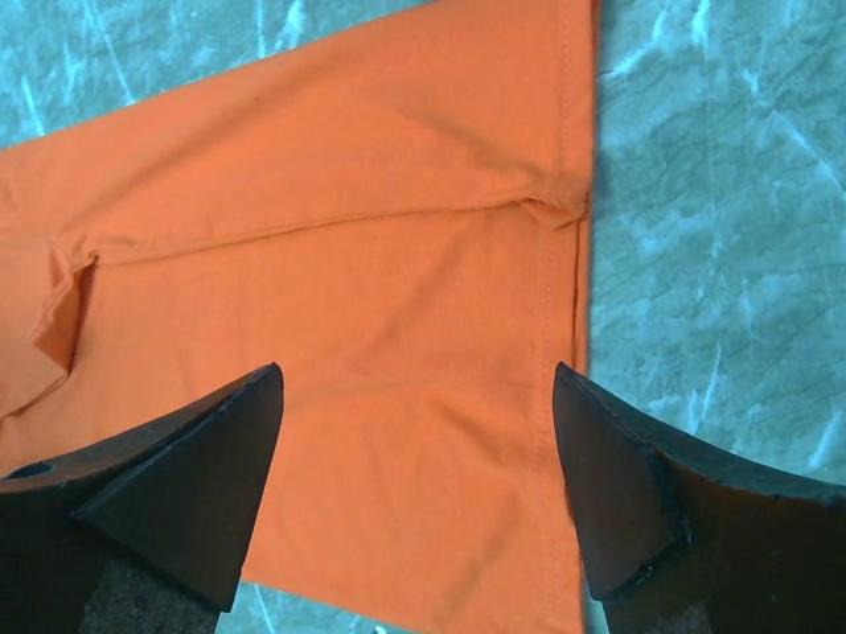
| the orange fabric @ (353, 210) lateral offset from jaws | 4.0 centimeters to the left. |
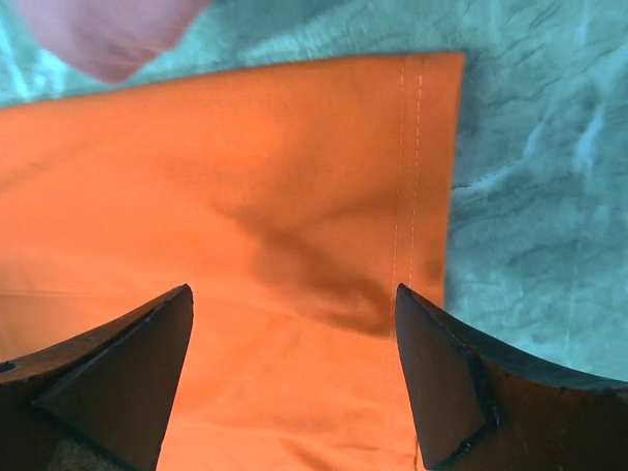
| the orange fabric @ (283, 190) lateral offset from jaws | 0.5 centimeters to the left. |
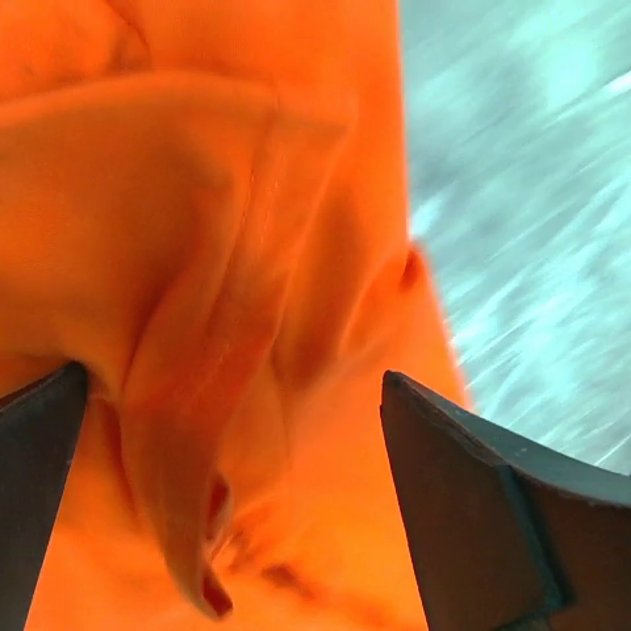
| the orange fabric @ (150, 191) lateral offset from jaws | 2.0 centimeters to the left. |
